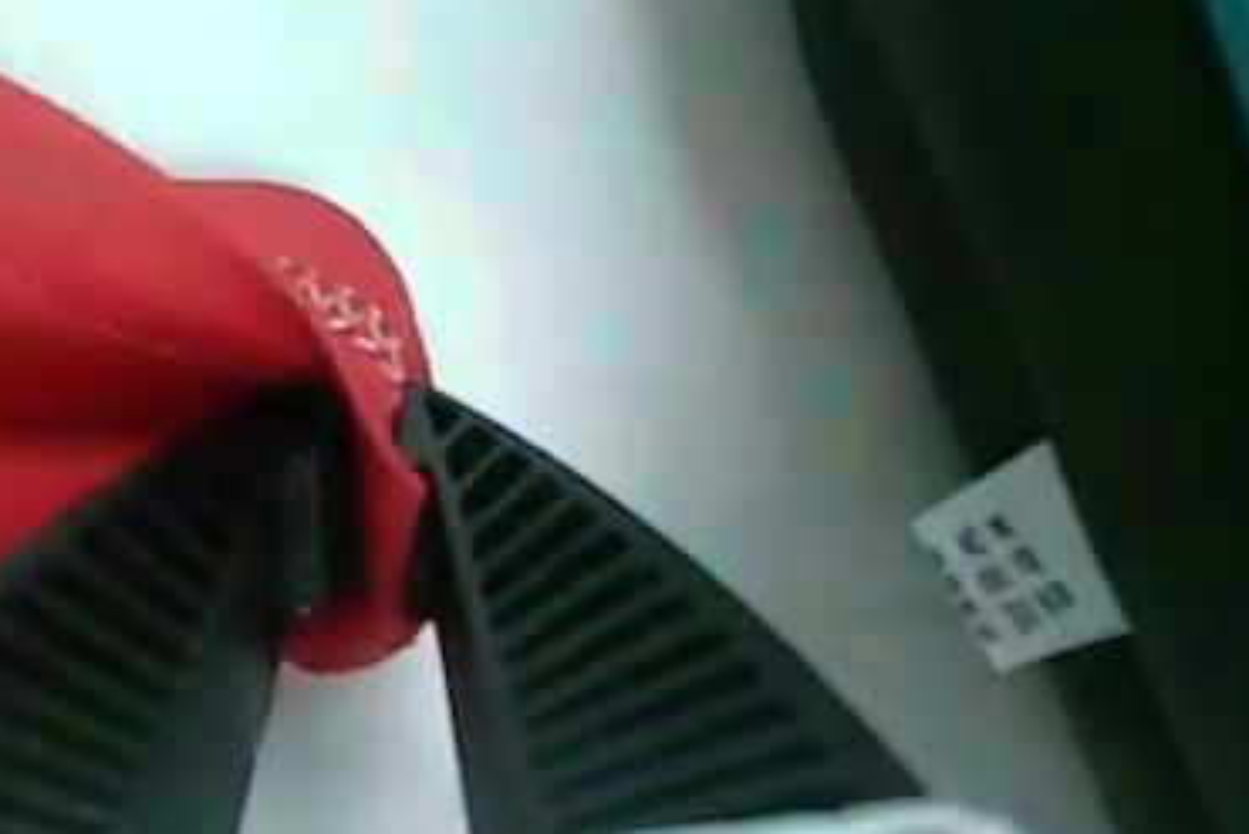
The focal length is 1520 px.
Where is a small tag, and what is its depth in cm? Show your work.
Position in the image: (1017, 558)
Endpoints: (978, 481), (1064, 653)
Span in pixels = √((1064 - 978)² + (653 - 481)²) = 192 px
Physical span ≈ 1.4 cm
Depth = focal length · physical span / span in pixels = 1520 · 1.4 / 192 = 11.1 cm
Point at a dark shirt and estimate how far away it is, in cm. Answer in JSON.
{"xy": [990, 207], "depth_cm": 10.9}
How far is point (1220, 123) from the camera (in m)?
0.102
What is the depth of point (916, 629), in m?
0.131
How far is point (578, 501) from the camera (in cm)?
11.1
